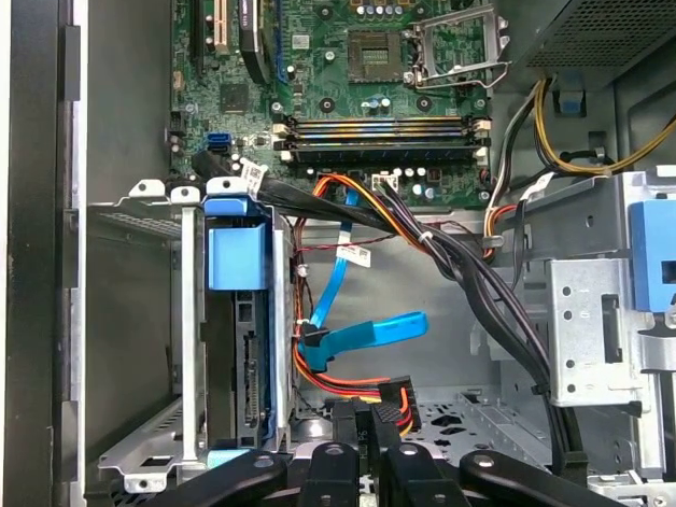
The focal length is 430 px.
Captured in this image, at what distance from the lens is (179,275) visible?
0.333 meters

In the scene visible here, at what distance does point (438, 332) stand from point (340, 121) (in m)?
0.179

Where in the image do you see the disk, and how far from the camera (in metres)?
[250,371], 0.183 metres

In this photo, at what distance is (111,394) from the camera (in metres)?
0.221

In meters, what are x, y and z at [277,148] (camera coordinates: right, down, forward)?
(-0.044, -0.076, 0.308)

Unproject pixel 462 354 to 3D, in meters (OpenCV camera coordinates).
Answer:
(0.098, 0.080, 0.336)

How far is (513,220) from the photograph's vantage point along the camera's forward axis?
286 millimetres

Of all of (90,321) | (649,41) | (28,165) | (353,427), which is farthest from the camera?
(649,41)

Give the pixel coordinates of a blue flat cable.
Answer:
(366, 334)

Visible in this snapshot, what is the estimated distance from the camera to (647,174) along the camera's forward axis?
0.180 m

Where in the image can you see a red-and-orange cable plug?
[398, 402]

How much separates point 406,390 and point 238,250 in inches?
3.86

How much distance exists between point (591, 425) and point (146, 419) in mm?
253

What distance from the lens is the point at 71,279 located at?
16.8 centimetres

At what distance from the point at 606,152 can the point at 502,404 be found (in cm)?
21.5

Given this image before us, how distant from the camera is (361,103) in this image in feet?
1.084

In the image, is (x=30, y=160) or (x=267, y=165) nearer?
(x=30, y=160)

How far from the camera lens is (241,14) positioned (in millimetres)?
262

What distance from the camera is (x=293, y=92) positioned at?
330 mm
